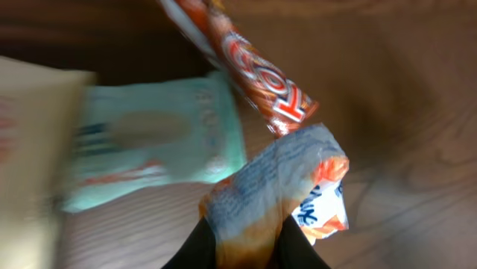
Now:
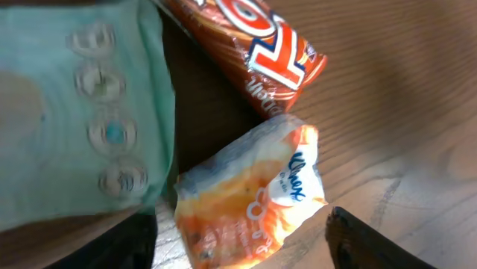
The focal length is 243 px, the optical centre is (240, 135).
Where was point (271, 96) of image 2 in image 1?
[286, 126]
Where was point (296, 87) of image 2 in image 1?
[299, 121]
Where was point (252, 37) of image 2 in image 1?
[276, 94]
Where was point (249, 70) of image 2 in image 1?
[274, 112]
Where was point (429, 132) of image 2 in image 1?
[393, 151]
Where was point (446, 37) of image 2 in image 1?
[404, 85]
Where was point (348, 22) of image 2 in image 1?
[333, 78]
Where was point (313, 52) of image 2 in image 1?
[309, 100]
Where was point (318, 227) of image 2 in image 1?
hidden
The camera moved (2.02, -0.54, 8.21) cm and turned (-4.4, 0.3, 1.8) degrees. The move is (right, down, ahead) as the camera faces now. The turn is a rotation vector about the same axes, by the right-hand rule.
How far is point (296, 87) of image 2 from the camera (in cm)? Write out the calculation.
Same point in image 1: (299, 121)
Lens distortion: small
Corrected for the turn = (299, 121) rotated by (4.4, -0.3, -1.8) degrees = (297, 100)
Parallax in y = 100 − 87 = 13 px
Pixels from centre = 100 − 135 = -35 px
Depth = (focal length × move down − pixels from centre × move ahead) / parallax = (243 × (-0.54) − (-35) × 8.21) / 13 = (-131.22 − (-287.35)) / 13 = 156.13 / 13 = 12.0 cm
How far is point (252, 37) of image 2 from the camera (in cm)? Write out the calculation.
Same point in image 1: (276, 94)
Lens distortion: small
Corrected for the turn = (276, 94) rotated by (4.4, -0.3, -1.8) degrees = (274, 73)
Parallax in y = 73 − 37 = 36 px
Pixels from centre = 73 − 135 = -62 px
Depth = (focal length × move down − pixels from centre × move ahead) / parallax = (243 × (-0.54) − (-62) × 8.21) / 36 = (-131.22 − (-509.02)) / 36 = 377.8 / 36 = 10.5 cm
